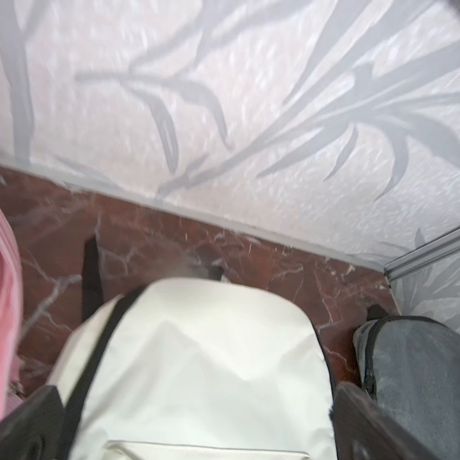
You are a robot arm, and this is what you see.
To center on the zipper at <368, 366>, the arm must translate right.
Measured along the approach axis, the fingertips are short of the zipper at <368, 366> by 0.235 meters.
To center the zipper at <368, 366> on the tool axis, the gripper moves 0.265 meters right and 0.261 meters down.
